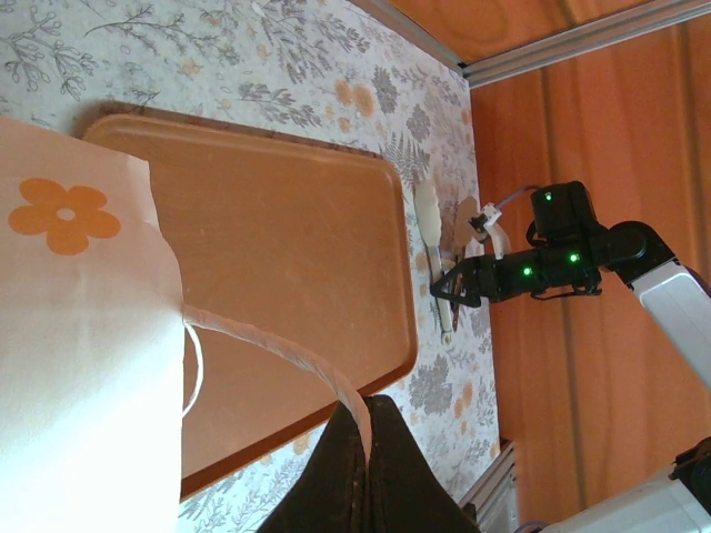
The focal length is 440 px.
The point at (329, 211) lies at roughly 460 millimeters from the camera.
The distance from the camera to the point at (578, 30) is 722 millimeters.
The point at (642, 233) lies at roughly 474 millimeters from the camera.
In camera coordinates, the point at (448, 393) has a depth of 658 millimeters.
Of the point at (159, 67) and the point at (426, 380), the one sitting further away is the point at (426, 380).
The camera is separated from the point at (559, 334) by 784 millimeters.
